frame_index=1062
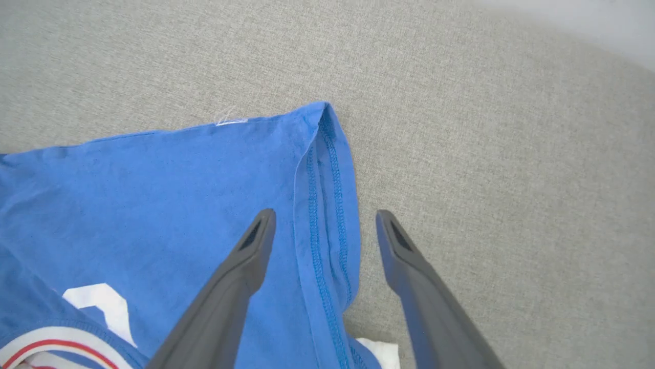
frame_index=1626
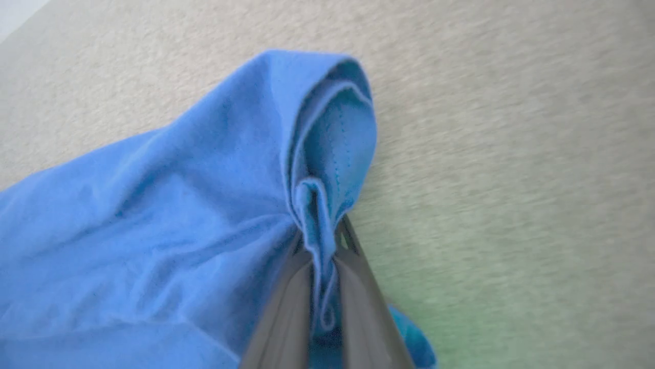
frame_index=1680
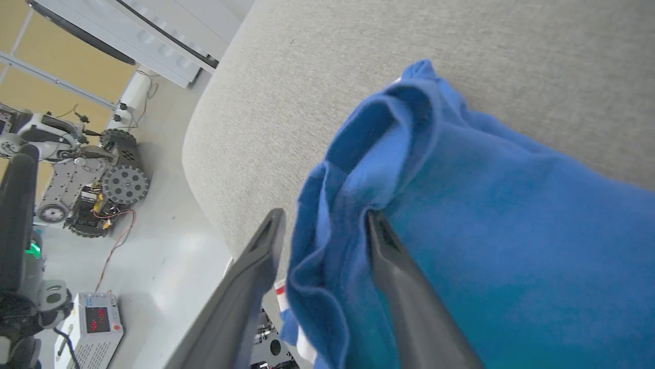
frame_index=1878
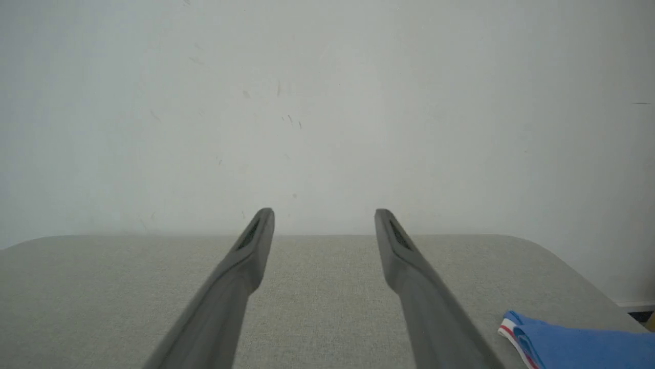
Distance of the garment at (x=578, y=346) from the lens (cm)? 21.1 cm
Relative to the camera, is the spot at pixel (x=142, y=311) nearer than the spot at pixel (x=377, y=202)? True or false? True
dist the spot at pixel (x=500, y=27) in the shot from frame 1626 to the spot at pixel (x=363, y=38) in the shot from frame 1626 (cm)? 5.5 cm
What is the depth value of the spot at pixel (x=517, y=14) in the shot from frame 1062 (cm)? 24.1 cm
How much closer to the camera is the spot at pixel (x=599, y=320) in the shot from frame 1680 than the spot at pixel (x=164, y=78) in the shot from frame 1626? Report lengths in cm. 5.5 cm
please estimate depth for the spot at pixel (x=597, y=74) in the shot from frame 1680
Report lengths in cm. 10.3 cm
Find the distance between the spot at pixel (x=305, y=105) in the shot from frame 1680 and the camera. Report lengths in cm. 22.8 cm
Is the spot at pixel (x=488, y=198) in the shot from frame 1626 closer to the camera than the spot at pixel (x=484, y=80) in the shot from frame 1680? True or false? True
